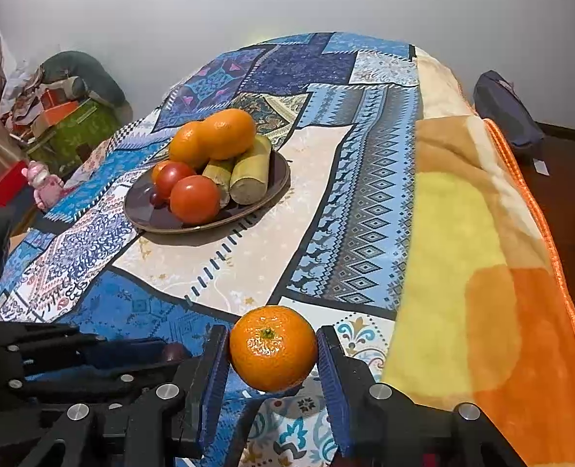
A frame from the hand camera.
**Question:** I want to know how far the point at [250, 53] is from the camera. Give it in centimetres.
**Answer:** 61.7 centimetres

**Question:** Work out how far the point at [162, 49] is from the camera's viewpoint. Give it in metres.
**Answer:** 1.286 metres

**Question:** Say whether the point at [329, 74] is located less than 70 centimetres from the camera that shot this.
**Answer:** yes

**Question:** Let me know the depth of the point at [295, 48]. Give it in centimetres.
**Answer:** 61.4 centimetres

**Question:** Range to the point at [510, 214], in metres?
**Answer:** 0.205 metres

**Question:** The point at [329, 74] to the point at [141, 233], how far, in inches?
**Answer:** 16.8 inches

